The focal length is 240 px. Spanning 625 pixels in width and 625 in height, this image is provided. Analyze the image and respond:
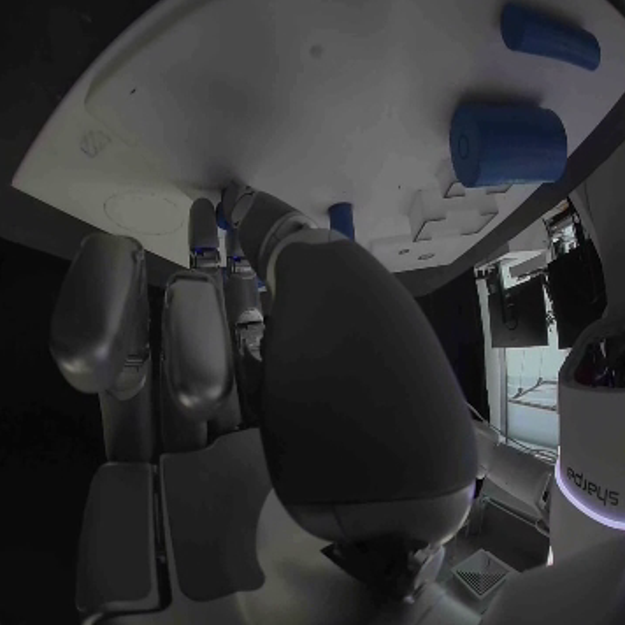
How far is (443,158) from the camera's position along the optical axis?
12.5cm

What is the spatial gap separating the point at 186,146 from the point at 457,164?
13.0 centimetres

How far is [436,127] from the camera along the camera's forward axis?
0.10 metres

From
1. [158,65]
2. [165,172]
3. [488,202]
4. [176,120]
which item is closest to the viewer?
[158,65]

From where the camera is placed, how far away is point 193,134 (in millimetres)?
74

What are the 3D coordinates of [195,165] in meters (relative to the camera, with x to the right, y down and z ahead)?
(-0.053, -0.054, 0.091)

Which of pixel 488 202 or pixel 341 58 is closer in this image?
pixel 341 58

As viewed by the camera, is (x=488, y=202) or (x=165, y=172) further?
(x=488, y=202)

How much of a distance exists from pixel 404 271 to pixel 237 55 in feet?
1.32

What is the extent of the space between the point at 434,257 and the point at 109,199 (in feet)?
1.26

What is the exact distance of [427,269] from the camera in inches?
16.79

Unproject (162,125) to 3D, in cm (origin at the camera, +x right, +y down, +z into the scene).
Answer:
(-5.5, -5.6, 6.5)

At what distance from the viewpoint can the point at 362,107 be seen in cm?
8.0

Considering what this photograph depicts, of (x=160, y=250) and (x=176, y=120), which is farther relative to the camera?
(x=160, y=250)

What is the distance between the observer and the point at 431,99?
0.08m

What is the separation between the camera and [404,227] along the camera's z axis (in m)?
0.22

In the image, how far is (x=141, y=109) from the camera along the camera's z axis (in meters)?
0.06

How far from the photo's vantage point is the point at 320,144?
0.313 ft

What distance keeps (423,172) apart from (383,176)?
29 millimetres

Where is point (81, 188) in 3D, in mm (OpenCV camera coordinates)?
(-142, -60, 91)

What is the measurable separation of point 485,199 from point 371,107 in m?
0.12

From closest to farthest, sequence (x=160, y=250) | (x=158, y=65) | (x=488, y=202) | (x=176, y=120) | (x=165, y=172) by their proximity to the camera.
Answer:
1. (x=158, y=65)
2. (x=176, y=120)
3. (x=165, y=172)
4. (x=488, y=202)
5. (x=160, y=250)

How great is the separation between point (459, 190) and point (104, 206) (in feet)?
0.81
